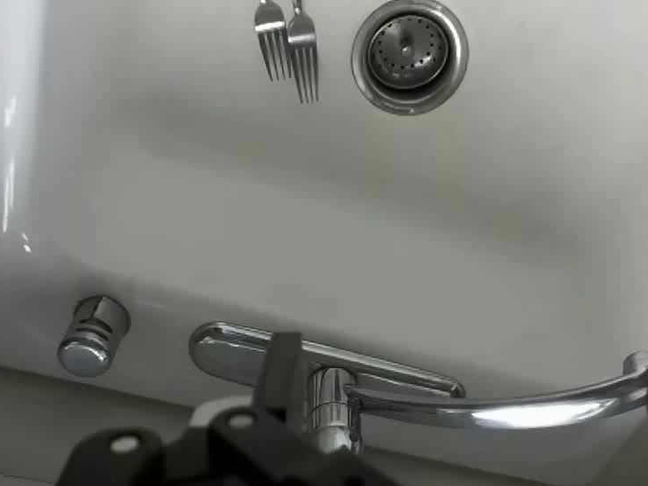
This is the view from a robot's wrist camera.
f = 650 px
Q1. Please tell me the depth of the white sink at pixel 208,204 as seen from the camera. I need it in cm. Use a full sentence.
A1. From the viewpoint of this photo, the white sink at pixel 208,204 is 65.5 cm away.

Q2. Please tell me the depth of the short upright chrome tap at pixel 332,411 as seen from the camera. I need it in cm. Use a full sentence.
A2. From the viewpoint of this photo, the short upright chrome tap at pixel 332,411 is 53.6 cm away.

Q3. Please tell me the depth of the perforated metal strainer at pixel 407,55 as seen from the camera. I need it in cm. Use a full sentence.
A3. From the viewpoint of this photo, the perforated metal strainer at pixel 407,55 is 63.6 cm away.

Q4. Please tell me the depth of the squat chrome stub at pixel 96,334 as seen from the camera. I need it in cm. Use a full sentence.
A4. From the viewpoint of this photo, the squat chrome stub at pixel 96,334 is 50.8 cm away.

